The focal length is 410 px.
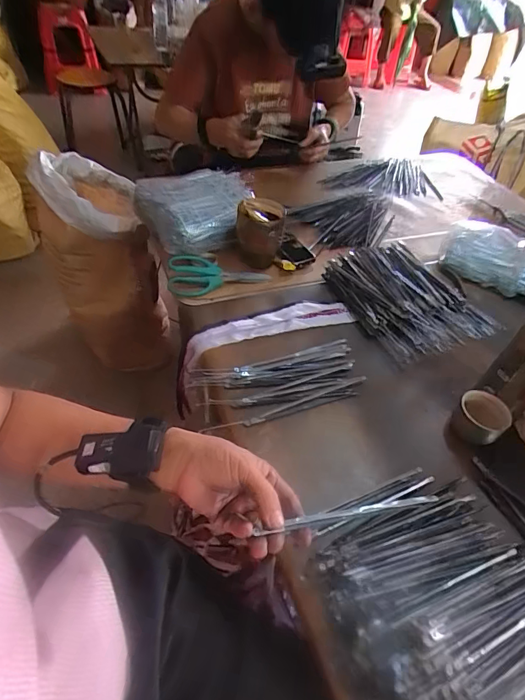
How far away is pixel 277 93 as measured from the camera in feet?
3.188

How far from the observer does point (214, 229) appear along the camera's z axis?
0.731 m

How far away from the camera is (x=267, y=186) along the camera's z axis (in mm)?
1015

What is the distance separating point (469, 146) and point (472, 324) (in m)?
1.047

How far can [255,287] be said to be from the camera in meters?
0.727

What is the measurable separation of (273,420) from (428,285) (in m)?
0.385

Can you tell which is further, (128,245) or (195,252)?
(128,245)

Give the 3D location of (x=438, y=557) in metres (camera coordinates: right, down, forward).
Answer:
(0.183, 0.215, 0.421)

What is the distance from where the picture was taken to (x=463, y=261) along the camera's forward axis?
0.794 meters

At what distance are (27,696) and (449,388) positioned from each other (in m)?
0.569

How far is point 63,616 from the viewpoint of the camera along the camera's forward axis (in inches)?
12.26

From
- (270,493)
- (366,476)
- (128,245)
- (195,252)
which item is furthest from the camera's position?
(128,245)

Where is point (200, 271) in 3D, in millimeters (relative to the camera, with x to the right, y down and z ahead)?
(-109, -139, 714)

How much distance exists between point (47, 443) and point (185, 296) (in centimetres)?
37.7

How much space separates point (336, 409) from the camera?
565 mm

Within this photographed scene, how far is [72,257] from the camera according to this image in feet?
3.422

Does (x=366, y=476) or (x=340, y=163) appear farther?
(x=340, y=163)

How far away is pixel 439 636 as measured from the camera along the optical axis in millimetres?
352

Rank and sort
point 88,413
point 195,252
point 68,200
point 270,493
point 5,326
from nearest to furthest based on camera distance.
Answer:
point 270,493, point 88,413, point 195,252, point 68,200, point 5,326

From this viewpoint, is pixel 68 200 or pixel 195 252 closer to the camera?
pixel 195 252

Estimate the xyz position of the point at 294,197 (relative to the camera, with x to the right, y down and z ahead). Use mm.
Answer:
(79, -380, 1008)

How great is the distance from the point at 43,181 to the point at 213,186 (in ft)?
1.559

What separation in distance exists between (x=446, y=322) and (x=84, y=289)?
89.0cm
